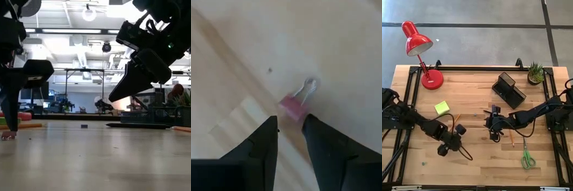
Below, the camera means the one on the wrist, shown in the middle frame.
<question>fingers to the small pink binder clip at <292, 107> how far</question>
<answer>Roughly 13 millimetres.</answer>
